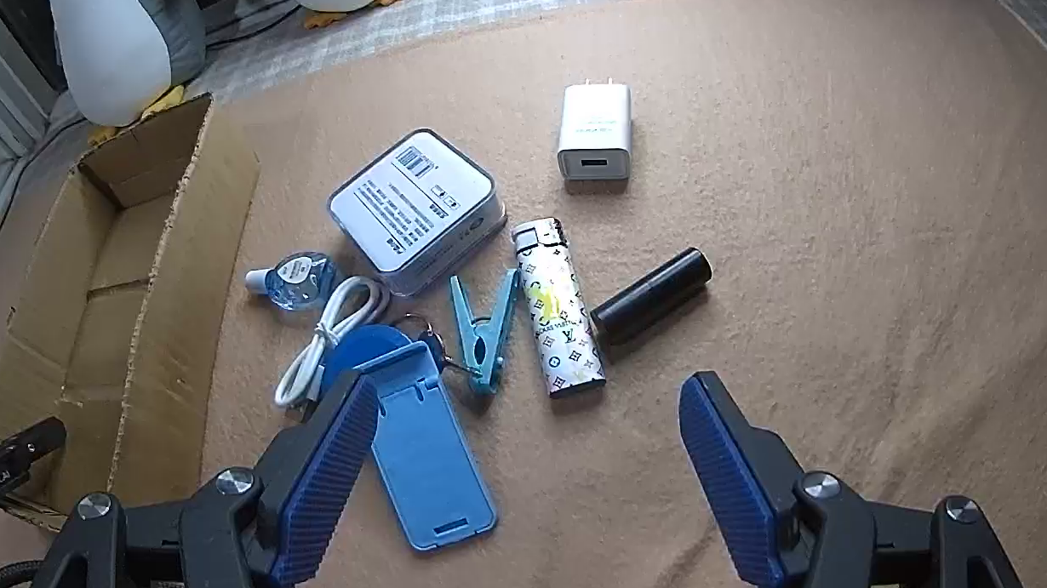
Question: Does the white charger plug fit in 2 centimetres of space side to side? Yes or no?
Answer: No

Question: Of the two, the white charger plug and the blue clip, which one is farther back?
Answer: The white charger plug

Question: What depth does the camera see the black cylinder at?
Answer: 20.6 centimetres

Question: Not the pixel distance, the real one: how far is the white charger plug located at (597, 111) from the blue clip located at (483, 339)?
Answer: 12.5 centimetres

